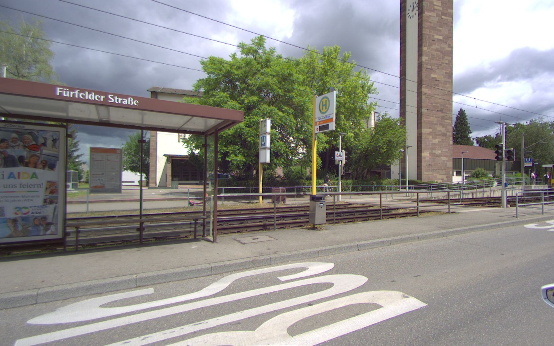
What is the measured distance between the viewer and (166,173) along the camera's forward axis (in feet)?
127

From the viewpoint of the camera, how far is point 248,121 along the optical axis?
17.2 metres

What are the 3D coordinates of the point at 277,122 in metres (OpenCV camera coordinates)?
(-0.13, -3.13, 17.66)

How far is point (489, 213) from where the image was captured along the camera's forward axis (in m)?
10.2

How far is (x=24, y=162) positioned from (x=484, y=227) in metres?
11.0

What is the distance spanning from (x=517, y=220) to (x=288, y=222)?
775 cm

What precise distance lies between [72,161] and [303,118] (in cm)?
1559

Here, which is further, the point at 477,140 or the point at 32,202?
the point at 477,140

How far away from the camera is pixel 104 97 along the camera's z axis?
12.8ft

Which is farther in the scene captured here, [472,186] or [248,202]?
[472,186]

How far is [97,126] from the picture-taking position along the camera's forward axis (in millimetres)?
5315

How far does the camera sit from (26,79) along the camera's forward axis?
3.52 meters

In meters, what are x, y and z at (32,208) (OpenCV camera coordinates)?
(-4.12, 0.54, 4.75)

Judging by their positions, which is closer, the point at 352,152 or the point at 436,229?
the point at 436,229

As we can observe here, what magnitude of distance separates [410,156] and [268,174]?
82.3 ft

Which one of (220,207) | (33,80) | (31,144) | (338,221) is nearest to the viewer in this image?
(33,80)

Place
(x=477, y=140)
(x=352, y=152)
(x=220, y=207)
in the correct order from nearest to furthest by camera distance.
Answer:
(x=220, y=207) → (x=352, y=152) → (x=477, y=140)

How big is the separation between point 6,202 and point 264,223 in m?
5.83

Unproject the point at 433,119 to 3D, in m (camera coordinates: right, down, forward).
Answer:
(20.13, -7.03, 37.12)

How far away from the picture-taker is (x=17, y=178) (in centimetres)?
468

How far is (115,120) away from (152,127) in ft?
2.17

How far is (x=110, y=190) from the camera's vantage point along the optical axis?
5.33m

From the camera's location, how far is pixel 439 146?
37.3 metres
